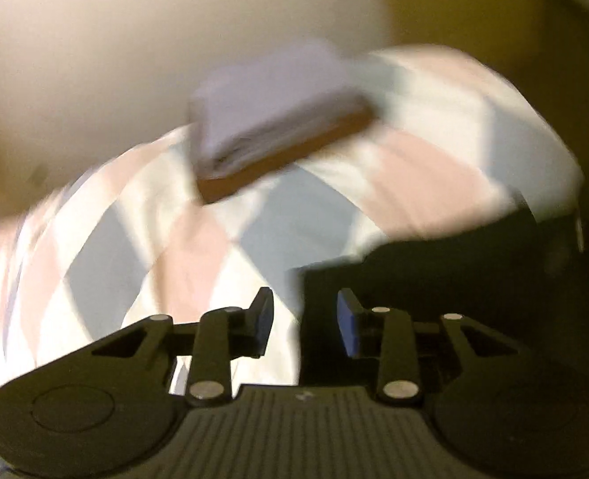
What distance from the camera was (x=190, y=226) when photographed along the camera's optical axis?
1.429 feet

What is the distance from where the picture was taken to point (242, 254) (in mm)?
383

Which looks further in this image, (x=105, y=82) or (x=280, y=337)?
(x=105, y=82)

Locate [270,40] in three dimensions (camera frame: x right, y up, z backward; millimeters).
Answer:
(-103, 772, -1115)

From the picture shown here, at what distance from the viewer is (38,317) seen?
0.391m

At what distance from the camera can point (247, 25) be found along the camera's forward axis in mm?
1051

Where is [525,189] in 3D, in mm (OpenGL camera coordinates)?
(251, 51, -292)

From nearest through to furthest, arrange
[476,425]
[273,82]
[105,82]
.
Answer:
[476,425] → [273,82] → [105,82]

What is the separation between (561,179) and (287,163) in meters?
0.364

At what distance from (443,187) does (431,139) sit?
0.275 feet

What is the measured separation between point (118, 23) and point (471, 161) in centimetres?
130.5

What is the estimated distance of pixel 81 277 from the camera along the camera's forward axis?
40.0 cm

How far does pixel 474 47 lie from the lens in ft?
3.341

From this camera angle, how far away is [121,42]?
1007 mm

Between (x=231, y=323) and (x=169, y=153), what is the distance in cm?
48.7

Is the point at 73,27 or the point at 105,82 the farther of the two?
the point at 105,82

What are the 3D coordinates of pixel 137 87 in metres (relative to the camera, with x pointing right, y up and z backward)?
(-0.680, 0.634, -1.185)

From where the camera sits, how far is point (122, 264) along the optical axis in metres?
0.410

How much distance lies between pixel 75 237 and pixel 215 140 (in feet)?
0.875

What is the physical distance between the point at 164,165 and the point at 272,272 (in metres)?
0.284

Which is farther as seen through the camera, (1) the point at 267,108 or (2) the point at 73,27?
(2) the point at 73,27

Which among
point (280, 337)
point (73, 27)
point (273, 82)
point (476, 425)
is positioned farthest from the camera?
point (73, 27)

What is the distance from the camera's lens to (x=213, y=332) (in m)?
0.089
